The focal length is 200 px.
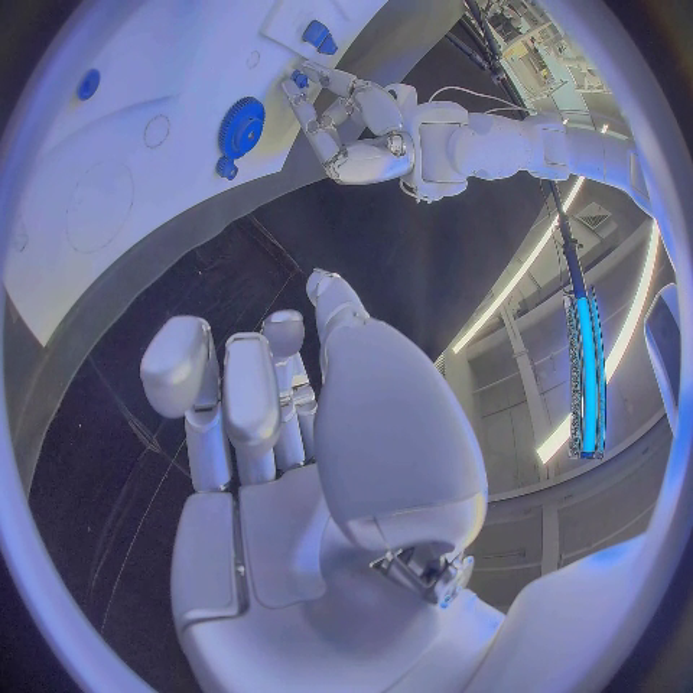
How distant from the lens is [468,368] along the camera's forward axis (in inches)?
96.59

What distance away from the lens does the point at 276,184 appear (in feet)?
1.07

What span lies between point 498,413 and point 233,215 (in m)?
3.12

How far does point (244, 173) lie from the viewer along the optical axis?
21.8 cm

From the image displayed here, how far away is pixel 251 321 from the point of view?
2.383 ft

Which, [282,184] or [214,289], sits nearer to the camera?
[282,184]

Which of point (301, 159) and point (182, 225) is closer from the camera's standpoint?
point (182, 225)

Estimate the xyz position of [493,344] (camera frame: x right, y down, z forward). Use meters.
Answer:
(2.350, -0.019, 2.445)

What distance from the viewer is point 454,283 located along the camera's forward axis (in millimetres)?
869

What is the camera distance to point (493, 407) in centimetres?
220.5

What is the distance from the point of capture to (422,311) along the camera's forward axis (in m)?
0.97

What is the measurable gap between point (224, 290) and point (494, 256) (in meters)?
1.25

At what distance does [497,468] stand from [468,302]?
1992 mm

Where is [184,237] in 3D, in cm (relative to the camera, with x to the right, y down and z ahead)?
(-19.7, -11.0, 18.7)

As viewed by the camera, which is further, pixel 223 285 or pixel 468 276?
pixel 468 276

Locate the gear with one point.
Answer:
(241, 129)

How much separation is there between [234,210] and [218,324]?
0.49 m

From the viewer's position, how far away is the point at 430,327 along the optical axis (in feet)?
3.36
